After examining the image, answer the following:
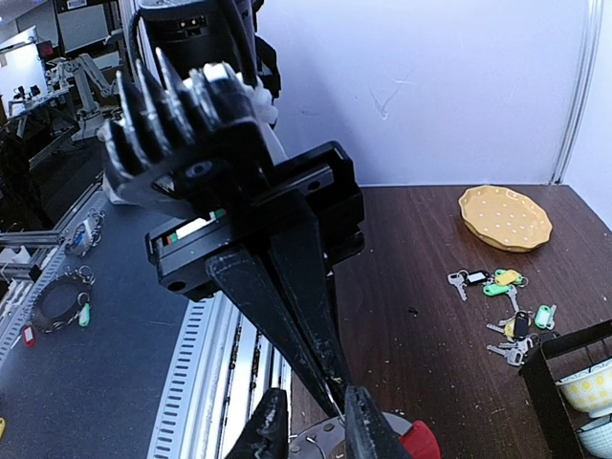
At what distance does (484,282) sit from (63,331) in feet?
2.20

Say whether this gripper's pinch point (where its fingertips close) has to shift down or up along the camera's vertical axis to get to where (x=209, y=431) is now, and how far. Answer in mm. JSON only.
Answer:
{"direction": "down", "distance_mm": 174}

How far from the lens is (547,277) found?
0.44m

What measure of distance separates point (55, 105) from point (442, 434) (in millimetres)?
4607

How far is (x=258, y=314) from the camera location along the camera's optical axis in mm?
118

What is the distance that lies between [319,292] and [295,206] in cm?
3.5

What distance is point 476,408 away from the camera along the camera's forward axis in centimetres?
30.1

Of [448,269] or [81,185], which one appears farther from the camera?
[81,185]

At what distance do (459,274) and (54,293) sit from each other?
699 mm

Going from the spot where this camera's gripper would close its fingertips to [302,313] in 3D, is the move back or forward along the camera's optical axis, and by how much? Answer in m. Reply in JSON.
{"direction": "forward", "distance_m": 0.026}

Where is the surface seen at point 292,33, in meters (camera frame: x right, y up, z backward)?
(-0.036, 0.378, -0.560)

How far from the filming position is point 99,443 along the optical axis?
0.27m

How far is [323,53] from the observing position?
0.58 metres

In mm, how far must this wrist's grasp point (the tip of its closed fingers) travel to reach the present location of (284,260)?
53

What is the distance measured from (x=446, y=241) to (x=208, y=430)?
1.514 ft

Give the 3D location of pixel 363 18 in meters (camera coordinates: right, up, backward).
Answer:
(0.103, 0.402, -0.534)

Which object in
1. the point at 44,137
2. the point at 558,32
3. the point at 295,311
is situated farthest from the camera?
the point at 44,137

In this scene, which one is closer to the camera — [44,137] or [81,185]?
[81,185]

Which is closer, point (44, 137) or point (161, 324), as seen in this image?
point (161, 324)

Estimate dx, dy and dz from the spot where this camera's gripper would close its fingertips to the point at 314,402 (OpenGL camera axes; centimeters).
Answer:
(0.2, -14.4, -24.0)

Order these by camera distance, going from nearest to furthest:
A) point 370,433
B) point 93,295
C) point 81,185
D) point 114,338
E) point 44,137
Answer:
point 370,433 < point 114,338 < point 93,295 < point 81,185 < point 44,137

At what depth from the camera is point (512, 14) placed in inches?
19.27

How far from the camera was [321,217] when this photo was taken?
15.4cm

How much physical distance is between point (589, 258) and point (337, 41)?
2.135 feet

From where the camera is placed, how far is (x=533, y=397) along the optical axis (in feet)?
0.93

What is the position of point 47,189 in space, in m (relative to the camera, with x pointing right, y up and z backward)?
(-2.569, 0.359, -2.435)

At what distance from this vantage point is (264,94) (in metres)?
0.10
